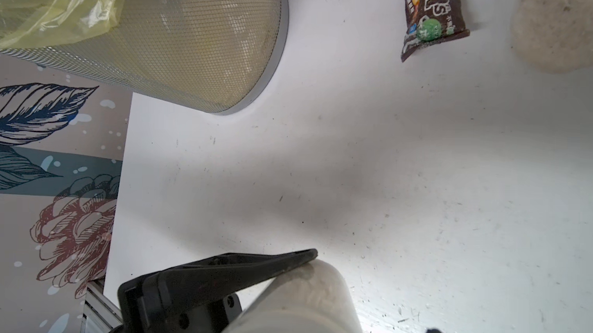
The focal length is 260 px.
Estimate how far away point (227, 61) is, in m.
0.31
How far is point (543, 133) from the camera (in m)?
0.21
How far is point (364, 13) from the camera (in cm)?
29.7
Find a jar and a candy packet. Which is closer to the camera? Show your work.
Jar: pixel (589, 6), depth ≈ 18.4 cm
Candy packet: pixel (435, 24), depth ≈ 23.6 cm
Depths: 18.4 < 23.6
Closer to the camera: jar
